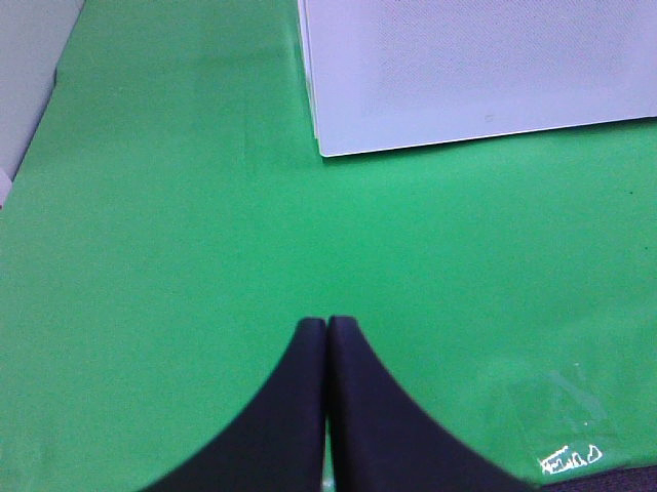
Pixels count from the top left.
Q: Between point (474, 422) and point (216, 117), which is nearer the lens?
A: Point (474, 422).
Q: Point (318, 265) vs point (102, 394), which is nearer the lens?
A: Point (102, 394).
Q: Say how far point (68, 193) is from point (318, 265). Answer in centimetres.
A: 30.4 cm.
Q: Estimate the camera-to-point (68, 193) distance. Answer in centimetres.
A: 56.8 cm.
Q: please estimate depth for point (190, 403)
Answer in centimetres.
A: 39.4 cm.
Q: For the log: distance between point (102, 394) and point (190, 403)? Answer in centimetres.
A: 7.3 cm.
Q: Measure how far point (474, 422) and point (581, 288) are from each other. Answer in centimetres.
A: 15.7 cm.
